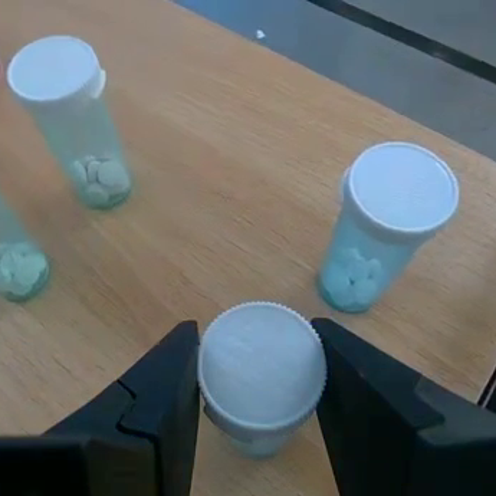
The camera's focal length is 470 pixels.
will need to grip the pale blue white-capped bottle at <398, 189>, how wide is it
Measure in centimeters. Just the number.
2.4
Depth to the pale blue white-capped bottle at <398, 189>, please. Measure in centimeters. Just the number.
10.9
